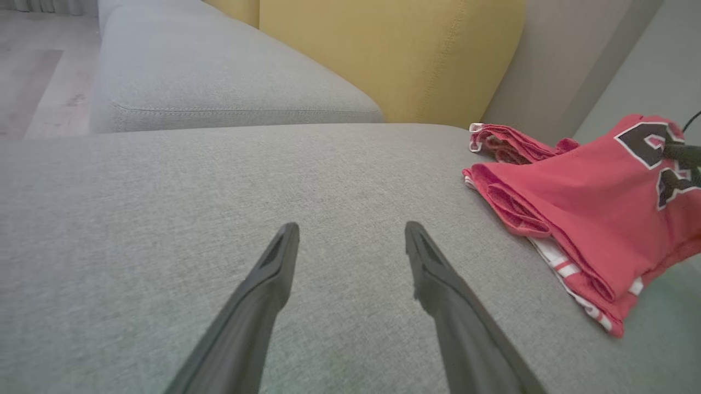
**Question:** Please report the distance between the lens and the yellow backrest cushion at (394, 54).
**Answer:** 65.8 cm

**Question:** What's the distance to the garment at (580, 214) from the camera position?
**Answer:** 23.4 cm

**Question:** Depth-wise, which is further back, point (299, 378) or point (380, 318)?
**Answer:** point (380, 318)

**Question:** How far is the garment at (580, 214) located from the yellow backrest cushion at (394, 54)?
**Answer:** 58.4 cm

